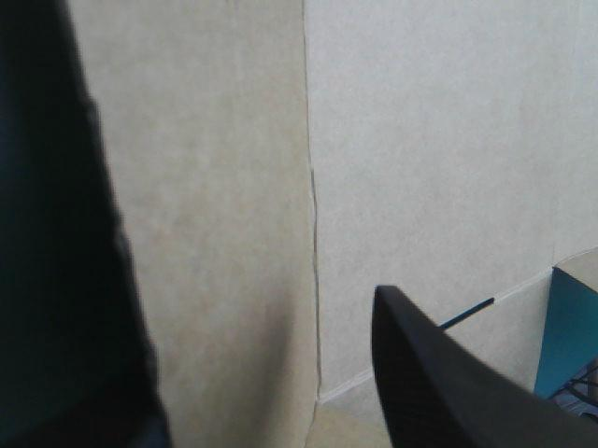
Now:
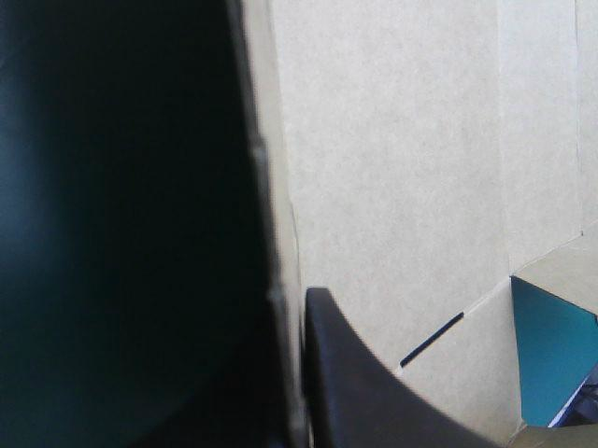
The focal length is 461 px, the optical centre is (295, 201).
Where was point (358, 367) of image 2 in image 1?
on the gripper
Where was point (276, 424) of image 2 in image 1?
on the gripper
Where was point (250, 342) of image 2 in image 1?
on the gripper
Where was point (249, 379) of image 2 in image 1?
on the gripper
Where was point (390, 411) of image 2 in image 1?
on the gripper
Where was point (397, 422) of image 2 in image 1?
on the gripper
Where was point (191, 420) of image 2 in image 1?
on the gripper
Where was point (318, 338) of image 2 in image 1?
on the gripper
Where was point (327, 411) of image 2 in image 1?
on the gripper
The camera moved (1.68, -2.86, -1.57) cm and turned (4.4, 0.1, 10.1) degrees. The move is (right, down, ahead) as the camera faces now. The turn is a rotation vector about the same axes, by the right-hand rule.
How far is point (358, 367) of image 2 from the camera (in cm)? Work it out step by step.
Match in image 1: it moves with the camera, so can't triangulate
Depth by eye: about 7.9 cm
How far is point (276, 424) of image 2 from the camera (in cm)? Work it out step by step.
Match in image 1: it moves with the camera, so can't triangulate
Depth by eye: about 6.3 cm
